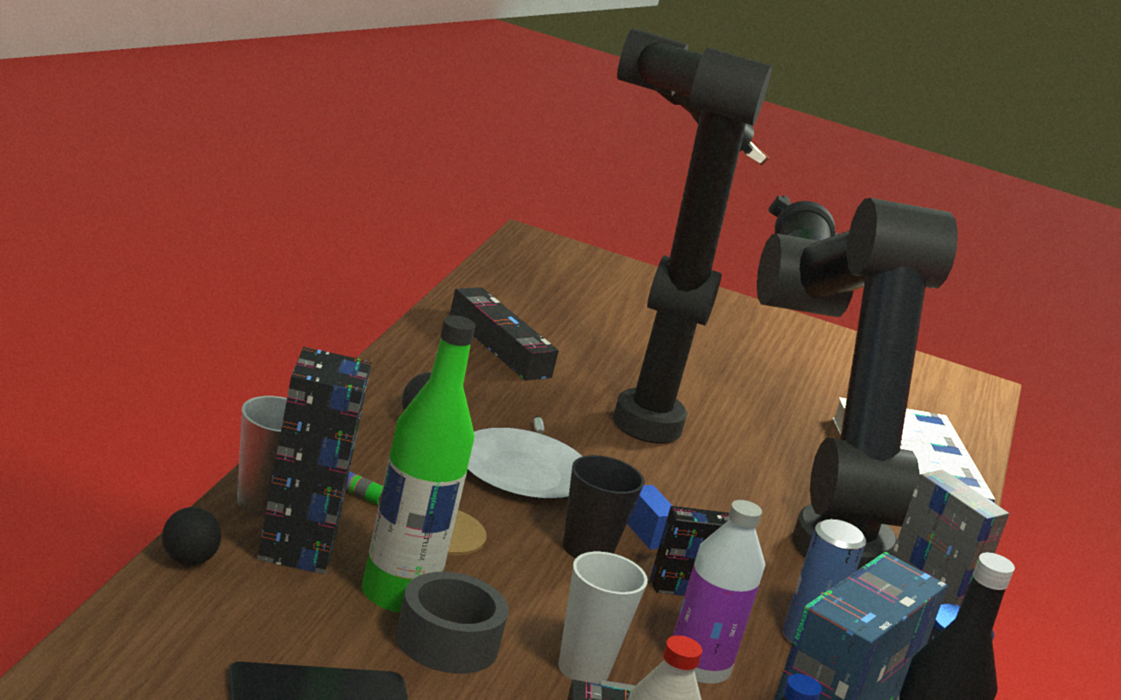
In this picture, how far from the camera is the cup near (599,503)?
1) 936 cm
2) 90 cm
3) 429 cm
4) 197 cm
4
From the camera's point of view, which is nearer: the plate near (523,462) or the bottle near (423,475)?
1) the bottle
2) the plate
1
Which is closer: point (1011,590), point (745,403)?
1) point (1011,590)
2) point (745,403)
2
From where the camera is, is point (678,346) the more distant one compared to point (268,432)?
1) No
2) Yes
2
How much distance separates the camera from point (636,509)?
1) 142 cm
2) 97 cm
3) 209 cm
3
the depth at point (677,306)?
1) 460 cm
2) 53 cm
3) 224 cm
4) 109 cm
3
